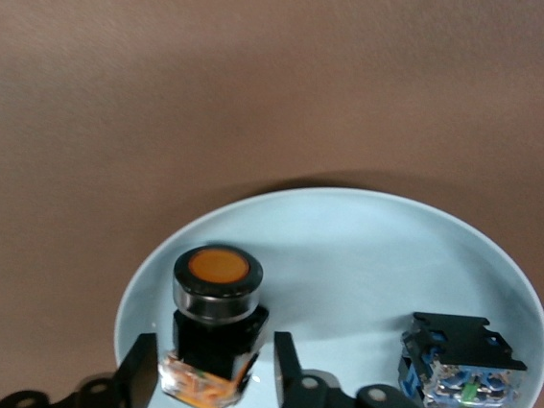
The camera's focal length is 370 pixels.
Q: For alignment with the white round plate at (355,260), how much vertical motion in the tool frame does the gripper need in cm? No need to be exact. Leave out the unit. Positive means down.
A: -4
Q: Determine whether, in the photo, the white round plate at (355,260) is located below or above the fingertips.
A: above
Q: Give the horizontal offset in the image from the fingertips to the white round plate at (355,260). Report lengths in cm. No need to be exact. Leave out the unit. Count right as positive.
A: 6
